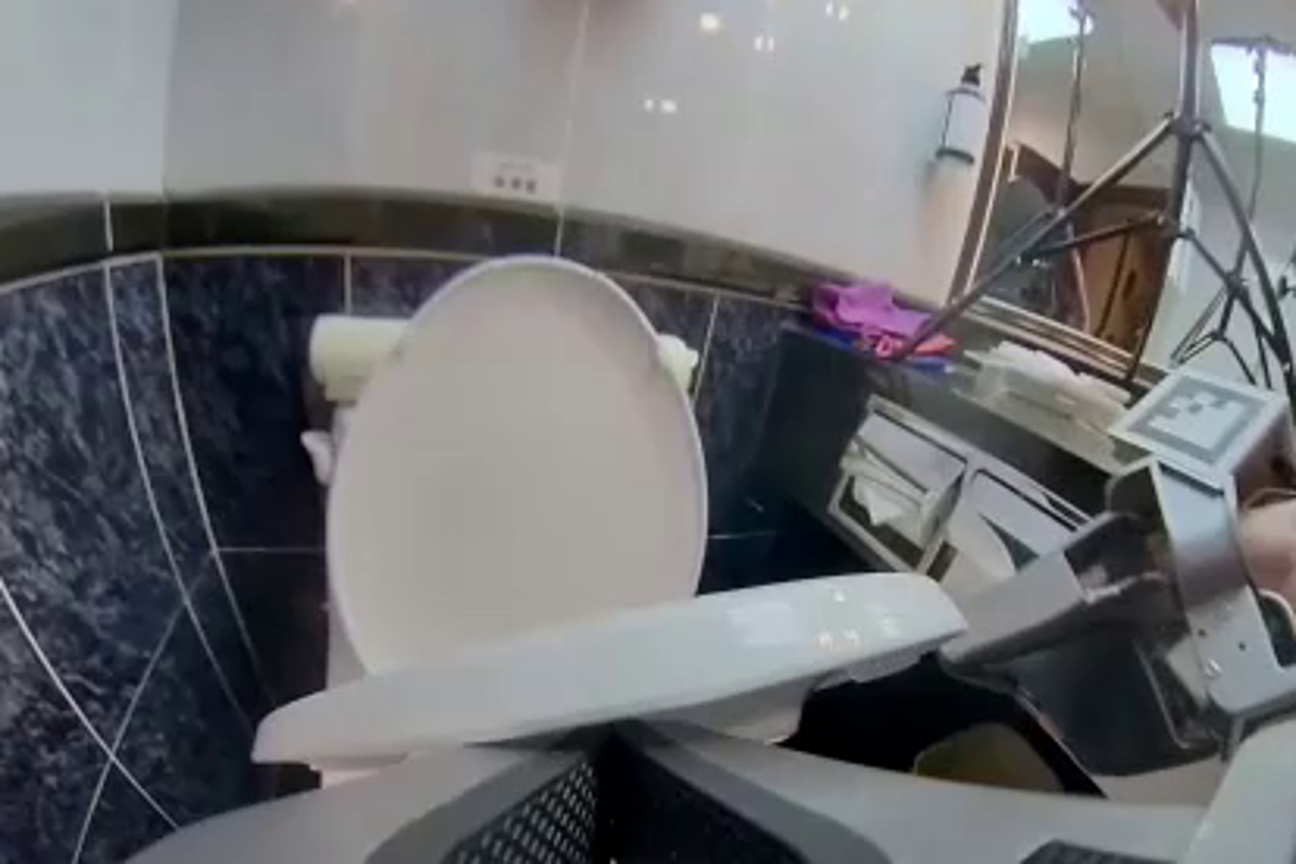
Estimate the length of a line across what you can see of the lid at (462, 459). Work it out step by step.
Actual size ≈ 31.9 cm
Endpoints: (332, 492), (688, 404)
Apparent size = √((688 - 332)² + (492 - 404)²) = 367 px
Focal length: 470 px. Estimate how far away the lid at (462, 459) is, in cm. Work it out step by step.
Distance = focal length × actual size / apparent size = 470 × 31.9 / 367 = 40.9 cm
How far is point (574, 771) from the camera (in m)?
0.085
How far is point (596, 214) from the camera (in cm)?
51.5
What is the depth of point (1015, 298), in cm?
67.0
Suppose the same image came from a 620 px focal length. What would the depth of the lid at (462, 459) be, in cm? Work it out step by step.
Distance = focal length × actual size / apparent size = 620 × 31.9 / 367 = 53.9 cm
